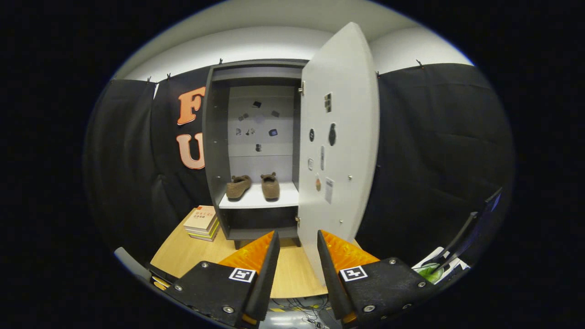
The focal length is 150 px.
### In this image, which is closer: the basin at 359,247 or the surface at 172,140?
No basin visible

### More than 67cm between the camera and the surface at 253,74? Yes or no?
No

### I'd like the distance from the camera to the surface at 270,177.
66.8cm

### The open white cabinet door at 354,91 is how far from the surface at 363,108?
4.3cm

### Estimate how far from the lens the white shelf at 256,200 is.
58.8cm

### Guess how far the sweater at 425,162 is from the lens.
No sweater in this image

